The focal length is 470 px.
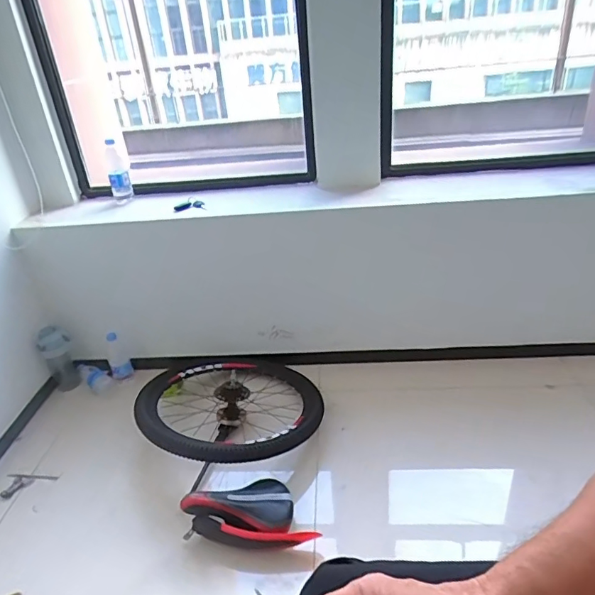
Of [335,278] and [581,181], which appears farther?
[335,278]

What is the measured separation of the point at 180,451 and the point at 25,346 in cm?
62.7

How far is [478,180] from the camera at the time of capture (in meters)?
1.425

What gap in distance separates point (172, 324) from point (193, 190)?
439 mm

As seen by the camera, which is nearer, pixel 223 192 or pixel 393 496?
pixel 223 192

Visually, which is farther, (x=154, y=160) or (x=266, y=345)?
(x=154, y=160)

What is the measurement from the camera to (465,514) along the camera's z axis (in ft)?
8.196

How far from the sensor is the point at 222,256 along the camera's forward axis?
1454mm

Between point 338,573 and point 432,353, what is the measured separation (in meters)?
1.166

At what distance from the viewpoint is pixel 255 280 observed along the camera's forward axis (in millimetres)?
1514

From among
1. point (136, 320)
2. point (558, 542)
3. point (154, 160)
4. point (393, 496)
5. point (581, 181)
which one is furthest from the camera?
point (393, 496)

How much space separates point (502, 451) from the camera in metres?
1.690

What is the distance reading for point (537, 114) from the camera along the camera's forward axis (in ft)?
6.483

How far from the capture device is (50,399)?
58.47 inches

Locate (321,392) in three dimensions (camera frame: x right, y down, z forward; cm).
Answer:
(7.4, 29.6, 148.5)

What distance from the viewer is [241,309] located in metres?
1.559

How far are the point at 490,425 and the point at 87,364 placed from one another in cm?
137.6

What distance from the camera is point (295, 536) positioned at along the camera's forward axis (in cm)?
100.5

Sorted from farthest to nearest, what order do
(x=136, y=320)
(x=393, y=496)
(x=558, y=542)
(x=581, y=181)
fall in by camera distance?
(x=393, y=496) > (x=136, y=320) > (x=581, y=181) > (x=558, y=542)

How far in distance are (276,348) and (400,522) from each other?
1554mm

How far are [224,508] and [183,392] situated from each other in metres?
0.451

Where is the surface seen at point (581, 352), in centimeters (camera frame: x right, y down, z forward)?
(92.1, 17.8, 153.8)

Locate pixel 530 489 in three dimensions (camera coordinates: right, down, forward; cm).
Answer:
(109.8, 90.7, 224.2)
